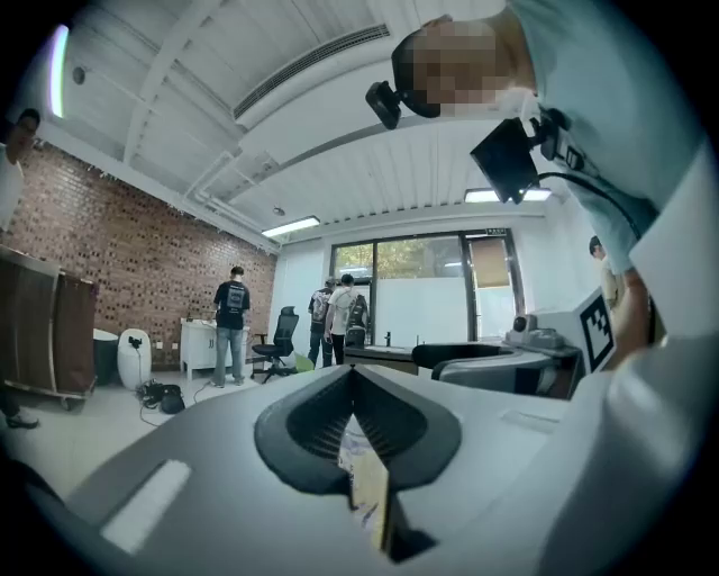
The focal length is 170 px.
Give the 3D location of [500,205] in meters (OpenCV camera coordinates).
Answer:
(2.312, -1.265, 2.145)

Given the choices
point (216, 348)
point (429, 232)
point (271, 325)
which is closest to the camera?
point (216, 348)

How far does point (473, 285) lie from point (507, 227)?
1.240 meters

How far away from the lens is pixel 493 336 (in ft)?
7.306

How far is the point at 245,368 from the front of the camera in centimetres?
255.5

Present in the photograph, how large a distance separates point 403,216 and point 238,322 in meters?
3.008

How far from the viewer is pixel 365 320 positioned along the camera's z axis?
208.8 cm

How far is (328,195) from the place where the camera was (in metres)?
2.498

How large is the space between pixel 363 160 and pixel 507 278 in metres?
2.843

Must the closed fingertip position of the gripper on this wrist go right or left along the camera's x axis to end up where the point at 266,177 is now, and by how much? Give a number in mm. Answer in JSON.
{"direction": "left", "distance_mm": 1176}

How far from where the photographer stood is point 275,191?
7.799 ft

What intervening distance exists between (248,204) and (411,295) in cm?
332.6

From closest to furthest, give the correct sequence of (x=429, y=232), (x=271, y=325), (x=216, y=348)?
1. (x=216, y=348)
2. (x=429, y=232)
3. (x=271, y=325)

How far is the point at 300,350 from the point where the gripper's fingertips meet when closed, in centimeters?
354.6

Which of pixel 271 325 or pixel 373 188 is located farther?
pixel 271 325

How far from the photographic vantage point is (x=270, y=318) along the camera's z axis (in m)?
3.584

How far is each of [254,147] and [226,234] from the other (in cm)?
204.2

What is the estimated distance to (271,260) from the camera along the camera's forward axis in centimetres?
371.6

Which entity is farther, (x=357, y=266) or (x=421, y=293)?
(x=357, y=266)

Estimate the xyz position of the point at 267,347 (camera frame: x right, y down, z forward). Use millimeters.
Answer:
(-1422, 1013, 2449)

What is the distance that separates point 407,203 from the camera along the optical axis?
2.571m

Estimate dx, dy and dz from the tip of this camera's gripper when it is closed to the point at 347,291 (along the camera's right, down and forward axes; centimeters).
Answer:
(-12.9, 5.1, 200.2)

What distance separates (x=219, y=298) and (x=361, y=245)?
262.2 centimetres

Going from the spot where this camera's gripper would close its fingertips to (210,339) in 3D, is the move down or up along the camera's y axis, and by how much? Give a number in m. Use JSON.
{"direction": "down", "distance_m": 0.758}

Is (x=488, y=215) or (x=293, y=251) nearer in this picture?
(x=488, y=215)

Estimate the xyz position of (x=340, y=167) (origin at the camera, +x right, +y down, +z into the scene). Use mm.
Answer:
(-211, -1496, 1944)

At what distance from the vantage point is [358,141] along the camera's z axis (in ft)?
4.533
